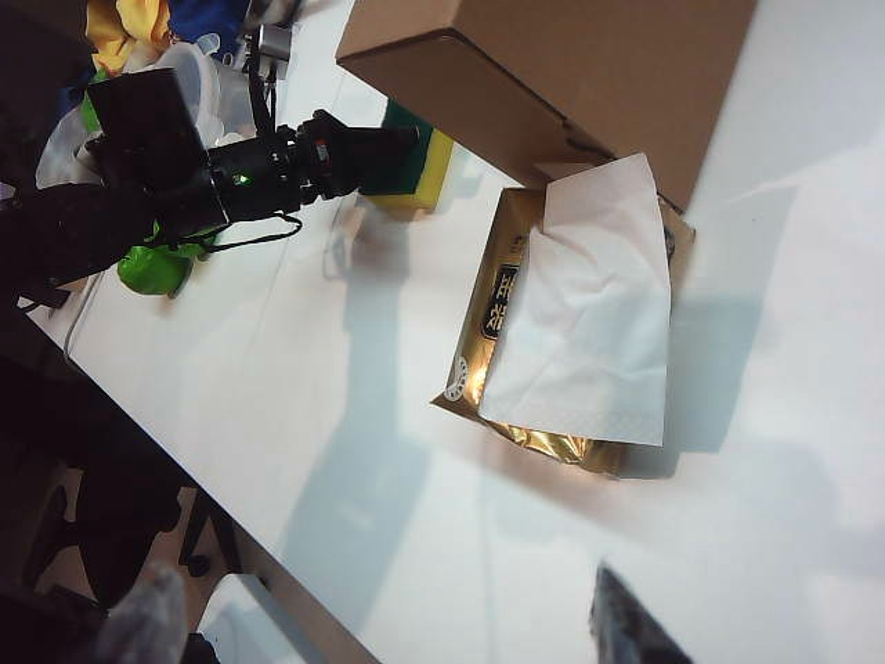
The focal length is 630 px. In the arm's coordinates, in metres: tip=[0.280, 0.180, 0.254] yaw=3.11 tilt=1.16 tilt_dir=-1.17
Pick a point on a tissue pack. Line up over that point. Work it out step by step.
Tissue pack: at (581, 332)
Where the gripper would land: (836, 612)
Offset right in the image ≈ -0.066 m
Offset up in the image ≈ 0.117 m
Image right, in the arm's axes = (cos(yaw), sin(yaw)) = (cos(3.11), sin(3.11)) = (-1.000, 0.032)
Image up, in the arm's axes = (-sin(yaw), cos(yaw)) = (-0.032, -1.000)
Move = offset right × image right + offset up × image up = -0.066 × (-1.000, 0.032) + 0.117 × (-0.032, -1.000) = (0.062, -0.119) m
Target = tip + move = (0.280, 0.180) + (0.062, -0.119) = (0.342, 0.061) m
Length of the move = √(0.062² + (-0.119)²) = 0.134 m
Lined up to begin with (within 0.02 m)? 0.134 ≥ 0.02, so no
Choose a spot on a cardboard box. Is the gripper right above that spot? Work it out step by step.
Cardboard box: at (552, 69)
Where the gripper would land: (836, 612)
Offset right in the image ≈ -0.025 m
Offset up in the image ≈ 0.196 m
Image right, in the arm's axes = (cos(yaw), sin(yaw)) = (cos(3.11), sin(3.11)) = (-1.000, 0.032)
Image up, in the arm's axes = (-sin(yaw), cos(yaw)) = (-0.032, -1.000)
Move = offset right × image right + offset up × image up = -0.025 × (-1.000, 0.032) + 0.196 × (-0.032, -1.000) = (0.019, -0.197) m
Target = tip + move = (0.280, 0.180) + (0.019, -0.197) = (0.299, -0.017) m
Length of the move = √(0.019² + (-0.197)²) = 0.198 m
Lined up (within 0.02 m)? 0.198 ≥ 0.02, so no
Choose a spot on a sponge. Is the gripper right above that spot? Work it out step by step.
Sponge: at (414, 173)
Where the gripper would land: (836, 612)
Offset right in the image ≈ -0.217 m
Offset up in the image ≈ 0.304 m
Image right, in the arm's axes = (cos(yaw), sin(yaw)) = (cos(3.11), sin(3.11)) = (-1.000, 0.032)
Image up, in the arm's axes = (-sin(yaw), cos(yaw)) = (-0.032, -1.000)
Move = offset right × image right + offset up × image up = -0.217 × (-1.000, 0.032) + 0.304 × (-0.032, -1.000) = (0.207, -0.311) m
Target = tip + move = (0.280, 0.180) + (0.207, -0.311) = (0.487, -0.131) m
Length of the move = √(0.207² + (-0.311)²) = 0.374 m
Lined up (within 0.02 m)? 0.374 ≥ 0.02, so no
